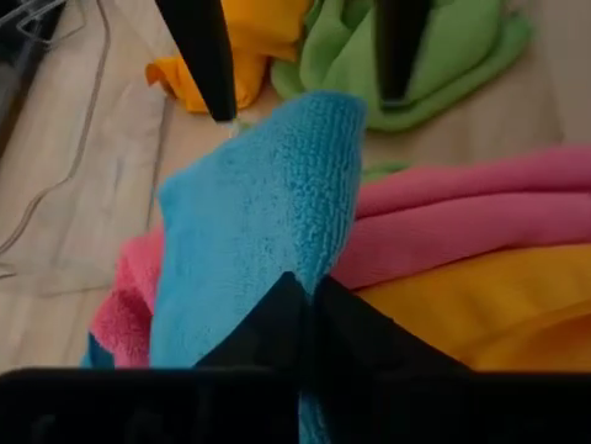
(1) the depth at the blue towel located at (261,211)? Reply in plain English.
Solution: The blue towel located at (261,211) is at a depth of 13.0 cm.
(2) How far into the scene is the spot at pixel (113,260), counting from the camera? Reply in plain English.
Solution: From where the picture was taken, the spot at pixel (113,260) is about 31.8 cm away.
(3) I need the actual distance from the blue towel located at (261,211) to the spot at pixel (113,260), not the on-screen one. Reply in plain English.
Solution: The blue towel located at (261,211) and the spot at pixel (113,260) are 23.5 cm apart.
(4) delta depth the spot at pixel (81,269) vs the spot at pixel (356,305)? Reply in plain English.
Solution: The difference in camera distance, the spot at pixel (81,269) minus the spot at pixel (356,305), is 24.5 cm.
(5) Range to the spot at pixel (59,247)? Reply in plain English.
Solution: The spot at pixel (59,247) is at a depth of 35.2 cm.
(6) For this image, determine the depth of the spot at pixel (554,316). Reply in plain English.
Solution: In camera coordinates, the spot at pixel (554,316) has a depth of 16.4 cm.
